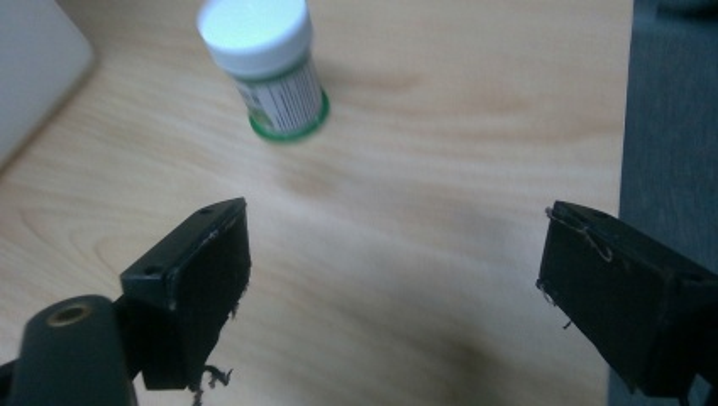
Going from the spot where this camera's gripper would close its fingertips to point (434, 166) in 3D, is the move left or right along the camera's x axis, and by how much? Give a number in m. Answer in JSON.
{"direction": "right", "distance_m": 0.024}

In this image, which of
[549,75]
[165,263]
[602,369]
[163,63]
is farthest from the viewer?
[163,63]

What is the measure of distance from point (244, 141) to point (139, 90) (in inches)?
2.98

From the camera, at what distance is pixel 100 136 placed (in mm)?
186

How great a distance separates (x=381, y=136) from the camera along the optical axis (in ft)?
0.56

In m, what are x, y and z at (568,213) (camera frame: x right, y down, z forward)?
(0.048, 0.003, 0.084)

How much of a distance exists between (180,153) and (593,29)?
0.22 m

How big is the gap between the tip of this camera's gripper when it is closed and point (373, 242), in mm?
35

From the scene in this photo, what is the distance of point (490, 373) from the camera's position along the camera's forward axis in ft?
0.39

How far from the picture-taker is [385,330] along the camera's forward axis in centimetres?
12.9

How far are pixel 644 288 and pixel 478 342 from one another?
0.07 metres

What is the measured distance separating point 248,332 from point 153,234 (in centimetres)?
6.3

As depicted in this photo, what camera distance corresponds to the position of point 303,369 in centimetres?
12.6

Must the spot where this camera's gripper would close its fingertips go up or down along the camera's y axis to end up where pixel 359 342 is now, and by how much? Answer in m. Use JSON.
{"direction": "down", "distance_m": 0.042}

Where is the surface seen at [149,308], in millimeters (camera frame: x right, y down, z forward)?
(-36, 18, 63)

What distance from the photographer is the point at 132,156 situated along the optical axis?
0.18 m

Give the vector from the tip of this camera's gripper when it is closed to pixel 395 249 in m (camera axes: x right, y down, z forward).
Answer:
(0.006, 0.012, 0.031)

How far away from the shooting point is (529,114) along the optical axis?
0.551ft

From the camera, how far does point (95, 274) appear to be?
15.1 cm

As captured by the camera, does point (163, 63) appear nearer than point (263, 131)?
No

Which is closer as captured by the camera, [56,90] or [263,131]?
[263,131]

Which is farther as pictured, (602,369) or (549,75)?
(549,75)

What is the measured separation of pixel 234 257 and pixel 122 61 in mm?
191

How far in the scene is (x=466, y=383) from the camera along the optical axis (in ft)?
0.39

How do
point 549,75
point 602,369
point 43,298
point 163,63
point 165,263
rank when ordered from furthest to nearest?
point 163,63, point 549,75, point 43,298, point 602,369, point 165,263

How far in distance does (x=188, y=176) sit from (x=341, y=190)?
72mm

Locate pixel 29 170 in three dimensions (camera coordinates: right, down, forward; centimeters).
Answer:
(-16.3, -1.6, 18.1)
